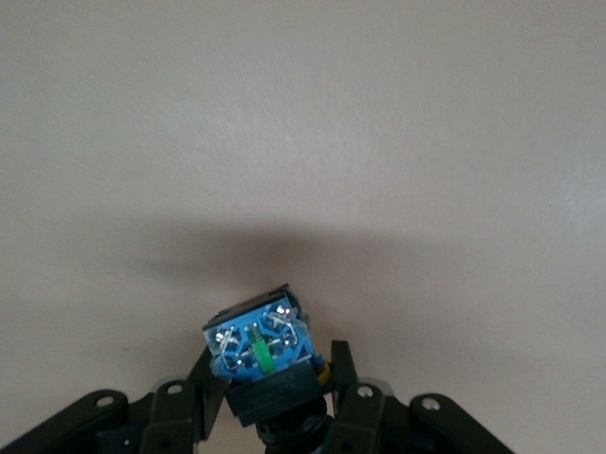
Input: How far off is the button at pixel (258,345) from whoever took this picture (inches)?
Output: approx. 5.2in
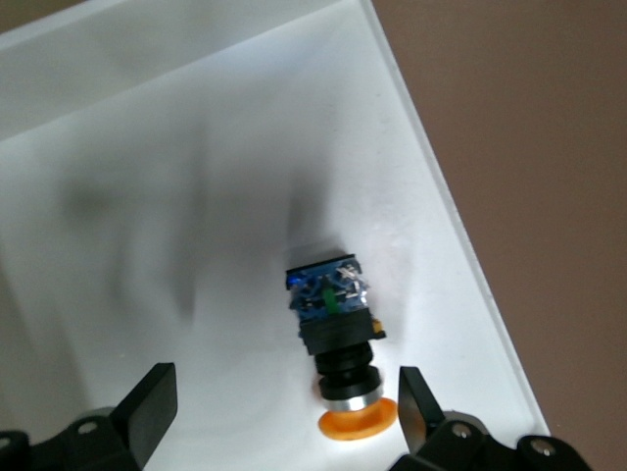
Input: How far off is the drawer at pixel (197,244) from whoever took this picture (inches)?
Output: approx. 7.8in
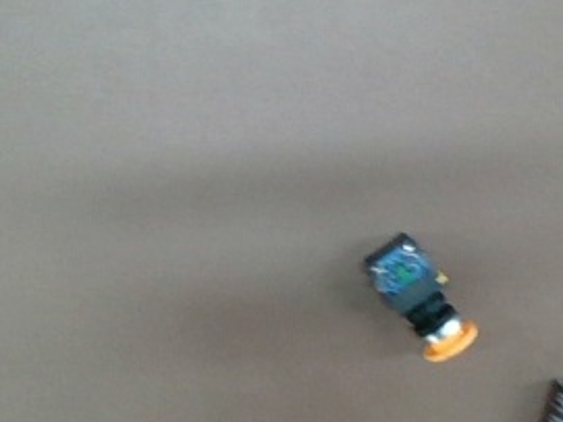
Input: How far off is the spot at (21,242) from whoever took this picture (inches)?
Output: approx. 20.8in
